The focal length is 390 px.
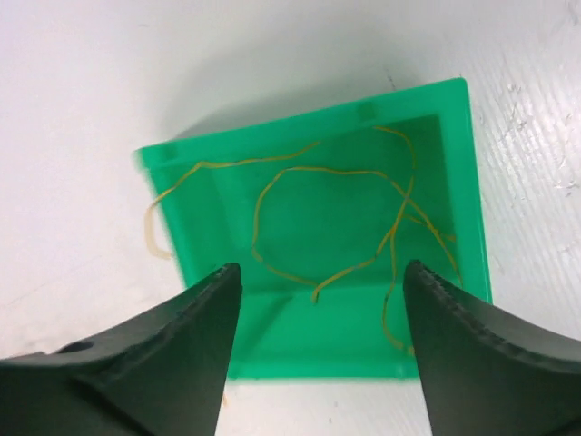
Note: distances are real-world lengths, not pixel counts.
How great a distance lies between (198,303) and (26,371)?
0.058 metres

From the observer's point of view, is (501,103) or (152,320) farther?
(501,103)

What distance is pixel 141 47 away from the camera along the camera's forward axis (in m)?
0.261

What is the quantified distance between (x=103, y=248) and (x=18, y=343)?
0.548 ft

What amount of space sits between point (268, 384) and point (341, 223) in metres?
0.146

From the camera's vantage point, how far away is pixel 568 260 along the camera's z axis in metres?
0.201

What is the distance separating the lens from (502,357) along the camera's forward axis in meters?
0.064

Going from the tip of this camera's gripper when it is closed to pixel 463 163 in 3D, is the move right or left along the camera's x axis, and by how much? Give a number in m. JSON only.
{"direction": "right", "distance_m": 0.058}

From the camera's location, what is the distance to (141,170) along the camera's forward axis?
28.8cm

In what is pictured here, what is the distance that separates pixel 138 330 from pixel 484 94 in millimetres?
192

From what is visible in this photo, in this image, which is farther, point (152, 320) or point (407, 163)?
point (407, 163)

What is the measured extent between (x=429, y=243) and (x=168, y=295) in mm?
201

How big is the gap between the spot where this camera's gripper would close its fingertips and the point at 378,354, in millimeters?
58

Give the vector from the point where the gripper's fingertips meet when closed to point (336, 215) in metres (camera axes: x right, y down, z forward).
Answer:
(0.016, -0.021, 0.092)

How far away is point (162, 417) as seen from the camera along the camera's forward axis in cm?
7.9

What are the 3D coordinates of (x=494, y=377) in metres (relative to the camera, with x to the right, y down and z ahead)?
(0.037, 0.029, 0.067)

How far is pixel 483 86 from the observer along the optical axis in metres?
0.194

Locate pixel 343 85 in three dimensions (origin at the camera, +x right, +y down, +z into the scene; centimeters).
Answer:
(3.0, -7.4, 22.0)

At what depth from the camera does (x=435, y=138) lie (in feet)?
0.681

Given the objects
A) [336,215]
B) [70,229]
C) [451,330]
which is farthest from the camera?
[70,229]

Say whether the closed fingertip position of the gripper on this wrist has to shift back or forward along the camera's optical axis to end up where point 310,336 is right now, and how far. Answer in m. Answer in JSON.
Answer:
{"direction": "forward", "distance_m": 0.061}

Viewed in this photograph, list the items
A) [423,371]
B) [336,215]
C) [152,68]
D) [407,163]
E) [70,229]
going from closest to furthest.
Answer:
[423,371], [407,163], [336,215], [152,68], [70,229]

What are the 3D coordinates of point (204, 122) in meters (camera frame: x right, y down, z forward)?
(-0.055, -0.062, 0.259)

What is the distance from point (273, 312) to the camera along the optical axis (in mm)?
249

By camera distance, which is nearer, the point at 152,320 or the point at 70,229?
the point at 152,320

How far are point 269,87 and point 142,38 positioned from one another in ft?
0.303

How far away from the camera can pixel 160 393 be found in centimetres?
7.8
